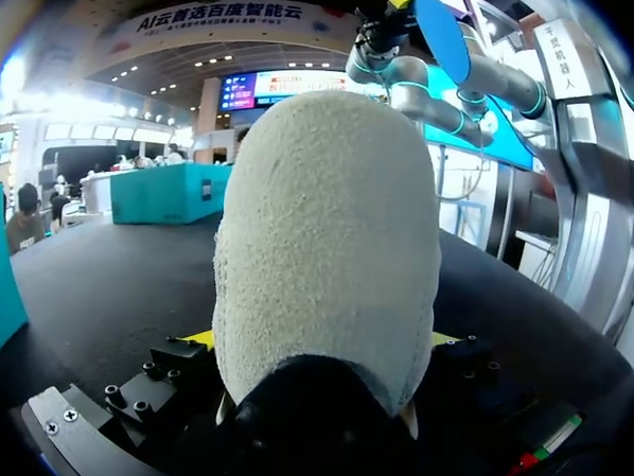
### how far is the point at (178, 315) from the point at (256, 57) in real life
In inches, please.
Approximately 270 in

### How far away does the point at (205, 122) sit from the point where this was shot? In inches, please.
Approximately 206 in

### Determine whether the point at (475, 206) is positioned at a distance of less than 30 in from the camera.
No

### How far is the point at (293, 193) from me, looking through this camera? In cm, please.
Approximately 5 cm

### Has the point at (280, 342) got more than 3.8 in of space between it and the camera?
No

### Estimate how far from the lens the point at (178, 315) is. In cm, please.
Approximately 15 cm

